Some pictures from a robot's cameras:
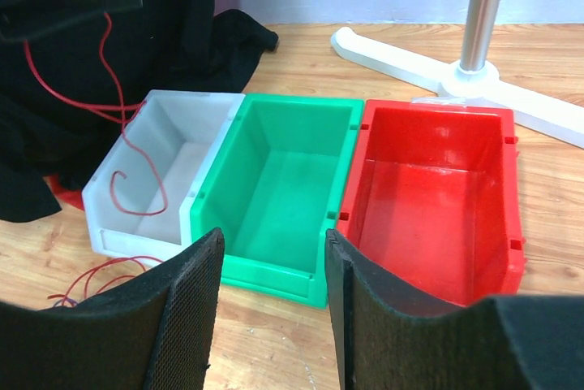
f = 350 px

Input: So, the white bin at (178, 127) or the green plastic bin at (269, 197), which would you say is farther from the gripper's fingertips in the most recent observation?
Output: the white bin
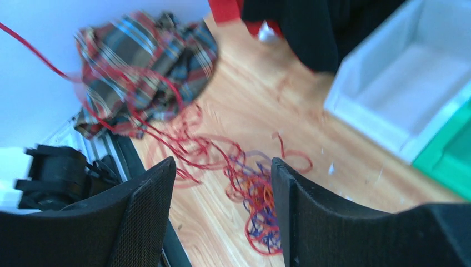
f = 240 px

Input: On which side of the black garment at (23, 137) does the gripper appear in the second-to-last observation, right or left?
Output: right
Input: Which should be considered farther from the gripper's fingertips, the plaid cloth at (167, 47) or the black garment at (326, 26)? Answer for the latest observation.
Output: the plaid cloth
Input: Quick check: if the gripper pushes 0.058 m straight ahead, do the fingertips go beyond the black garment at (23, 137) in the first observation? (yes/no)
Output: no
